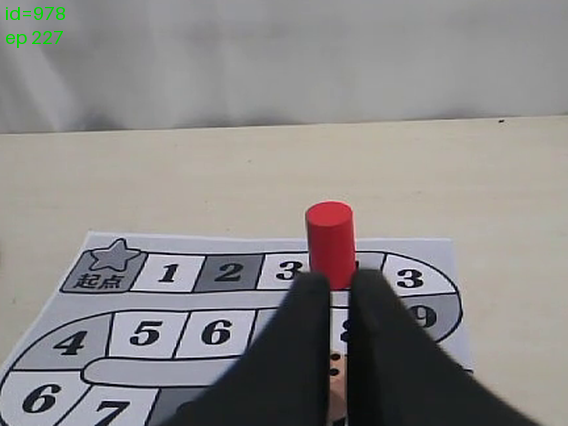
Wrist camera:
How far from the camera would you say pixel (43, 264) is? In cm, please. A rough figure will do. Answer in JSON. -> {"estimate_cm": 53}
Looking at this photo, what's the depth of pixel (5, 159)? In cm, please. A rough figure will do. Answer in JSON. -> {"estimate_cm": 71}
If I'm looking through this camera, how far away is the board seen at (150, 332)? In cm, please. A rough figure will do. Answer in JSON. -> {"estimate_cm": 45}
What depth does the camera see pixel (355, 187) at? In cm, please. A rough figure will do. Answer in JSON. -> {"estimate_cm": 59}
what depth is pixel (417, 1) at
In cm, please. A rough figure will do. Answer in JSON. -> {"estimate_cm": 64}
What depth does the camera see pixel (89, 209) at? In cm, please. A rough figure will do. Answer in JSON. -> {"estimate_cm": 60}
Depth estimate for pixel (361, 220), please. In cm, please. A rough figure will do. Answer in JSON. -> {"estimate_cm": 54}
